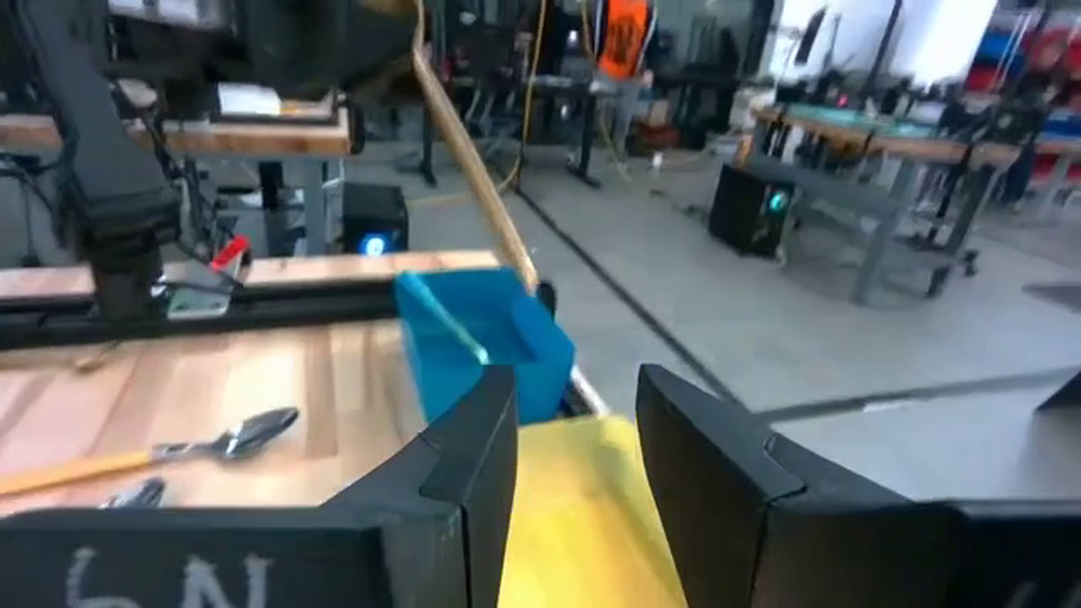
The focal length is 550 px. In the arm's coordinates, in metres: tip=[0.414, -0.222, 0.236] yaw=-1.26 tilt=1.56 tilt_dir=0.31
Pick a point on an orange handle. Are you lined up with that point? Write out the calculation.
Orange handle: at (43, 478)
Going straight down, the gripper lands: below the picture
Offset right in the picture ≈ -0.310 m
Offset up in the picture ≈ 0.195 m
Picture right, in the arm's axes = (cos(yaw), sin(yaw)) = (cos(-1.26), sin(-1.26)) = (0.306, -0.952)
Picture up, in the arm's axes = (-sin(yaw), cos(yaw)) = (0.952, 0.306)
Move = offset right × picture right + offset up × picture up = -0.310 × (0.306, -0.952) + 0.195 × (0.952, 0.306) = (0.091, 0.355) m
New position = tip + move = (0.414, -0.222) + (0.091, 0.355) = (0.505, 0.133) m
Length of the move = √(0.091² + 0.355²) = 0.366 m
Lined up (within 0.02 m)? 0.366 ≥ 0.02, so no
